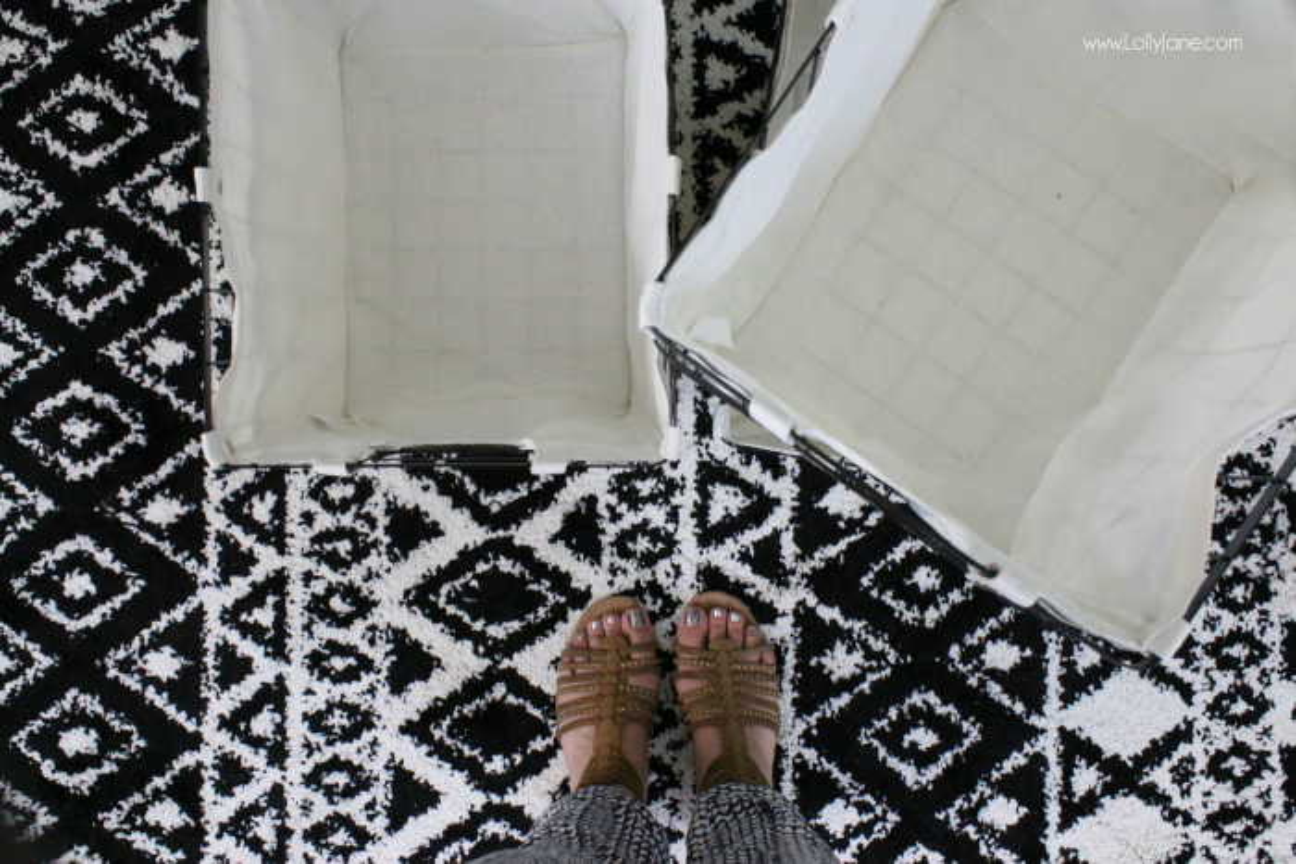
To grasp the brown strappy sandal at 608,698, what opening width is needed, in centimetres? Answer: 10.1
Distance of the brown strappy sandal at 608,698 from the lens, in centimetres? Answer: 92.5
